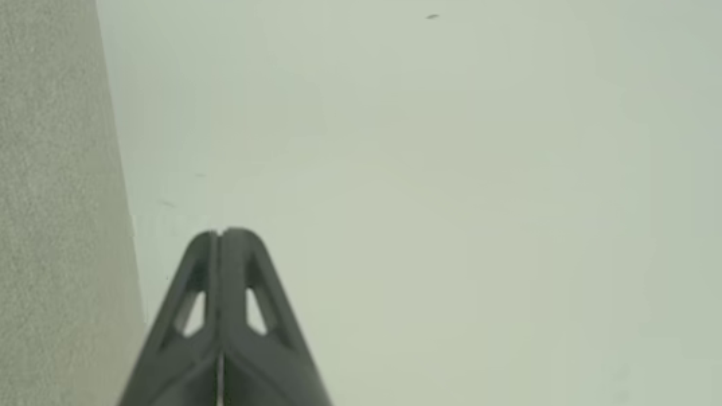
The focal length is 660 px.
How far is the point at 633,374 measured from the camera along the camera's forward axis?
2.250 feet

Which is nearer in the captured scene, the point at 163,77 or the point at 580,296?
the point at 163,77

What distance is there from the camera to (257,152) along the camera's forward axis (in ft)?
2.052

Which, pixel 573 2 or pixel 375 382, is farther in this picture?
pixel 375 382

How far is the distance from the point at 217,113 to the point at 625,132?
0.367 m

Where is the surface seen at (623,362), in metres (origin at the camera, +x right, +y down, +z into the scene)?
(0.245, 0.154, 0.681)

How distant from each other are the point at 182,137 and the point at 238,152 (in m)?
0.056

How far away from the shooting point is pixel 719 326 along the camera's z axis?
676mm

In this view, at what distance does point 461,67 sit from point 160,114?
27.6 cm

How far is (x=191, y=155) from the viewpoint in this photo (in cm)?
61.4

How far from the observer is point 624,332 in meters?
0.670

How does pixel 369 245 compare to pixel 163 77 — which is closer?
pixel 163 77

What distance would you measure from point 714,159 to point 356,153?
1.006 feet

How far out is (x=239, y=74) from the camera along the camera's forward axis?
593 millimetres

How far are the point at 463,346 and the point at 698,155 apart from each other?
273 millimetres

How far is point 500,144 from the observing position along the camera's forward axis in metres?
0.652

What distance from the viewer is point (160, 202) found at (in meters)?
0.629

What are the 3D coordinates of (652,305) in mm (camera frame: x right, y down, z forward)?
(263, 96, 665)

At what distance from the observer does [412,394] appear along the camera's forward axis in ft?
2.361

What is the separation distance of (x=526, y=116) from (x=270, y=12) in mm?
250

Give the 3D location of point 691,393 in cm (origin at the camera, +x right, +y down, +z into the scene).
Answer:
(31.3, 18.5, 69.5)
